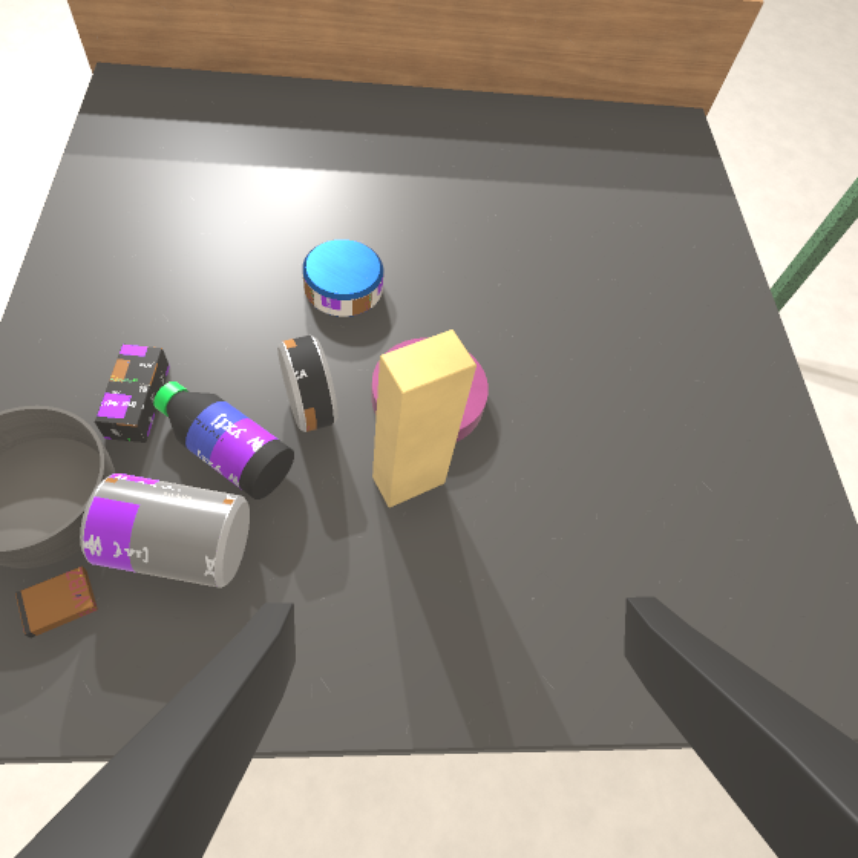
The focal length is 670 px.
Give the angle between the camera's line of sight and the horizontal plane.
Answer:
around 59°
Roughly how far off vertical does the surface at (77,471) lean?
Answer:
around 90°
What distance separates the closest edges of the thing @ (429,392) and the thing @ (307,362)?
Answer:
around 2 inches
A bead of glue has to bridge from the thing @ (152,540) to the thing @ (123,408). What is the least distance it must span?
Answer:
around 2 inches
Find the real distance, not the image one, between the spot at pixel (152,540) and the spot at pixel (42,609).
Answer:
around 4 inches
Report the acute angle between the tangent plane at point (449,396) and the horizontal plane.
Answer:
around 90°
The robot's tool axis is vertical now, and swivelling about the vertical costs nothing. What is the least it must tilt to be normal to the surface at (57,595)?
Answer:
around 0°
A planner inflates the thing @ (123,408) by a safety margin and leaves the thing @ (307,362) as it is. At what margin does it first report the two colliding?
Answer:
around 4 inches
